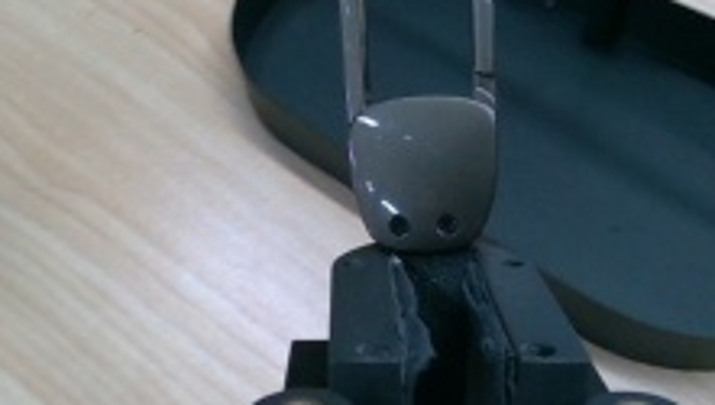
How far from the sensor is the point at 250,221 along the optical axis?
0.306 metres

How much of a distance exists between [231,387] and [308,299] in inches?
1.81

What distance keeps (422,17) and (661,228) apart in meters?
0.162

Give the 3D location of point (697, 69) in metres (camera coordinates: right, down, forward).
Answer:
(0.159, -0.062, 0.331)

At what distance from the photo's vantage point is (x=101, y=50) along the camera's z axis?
0.373 m

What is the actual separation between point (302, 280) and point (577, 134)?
14.0cm

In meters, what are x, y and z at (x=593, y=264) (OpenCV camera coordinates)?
(0.096, 0.025, 0.282)

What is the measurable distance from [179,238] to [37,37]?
159mm

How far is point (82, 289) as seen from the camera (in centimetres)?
29.2

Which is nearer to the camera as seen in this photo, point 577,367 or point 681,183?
point 577,367

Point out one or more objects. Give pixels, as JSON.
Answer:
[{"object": "grey-brown key fob", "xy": [422, 166]}]

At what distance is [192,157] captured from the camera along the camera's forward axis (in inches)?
12.92

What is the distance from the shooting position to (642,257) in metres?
0.281

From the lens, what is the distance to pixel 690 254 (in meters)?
0.280

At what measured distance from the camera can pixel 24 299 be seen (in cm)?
29.1

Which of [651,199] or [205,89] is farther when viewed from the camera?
[205,89]

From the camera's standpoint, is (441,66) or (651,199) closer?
(651,199)

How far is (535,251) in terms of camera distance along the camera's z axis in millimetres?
287
